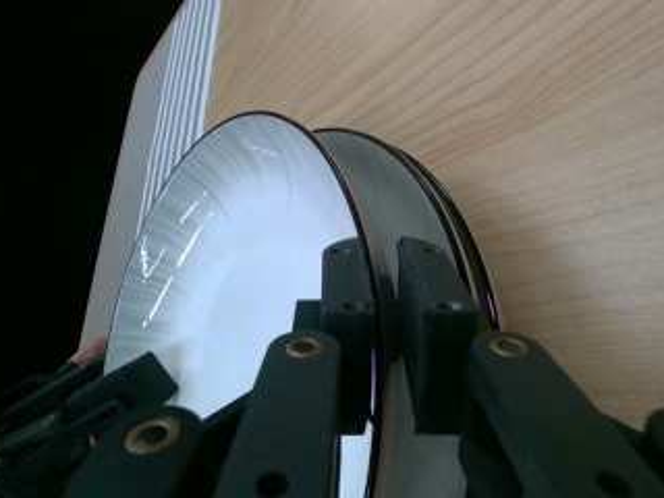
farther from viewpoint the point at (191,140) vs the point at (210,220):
The point at (191,140)
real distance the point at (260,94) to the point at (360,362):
27.8 centimetres
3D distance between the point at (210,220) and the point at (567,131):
15.2 centimetres
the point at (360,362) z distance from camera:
7.5 centimetres
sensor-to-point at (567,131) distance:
13.2 centimetres
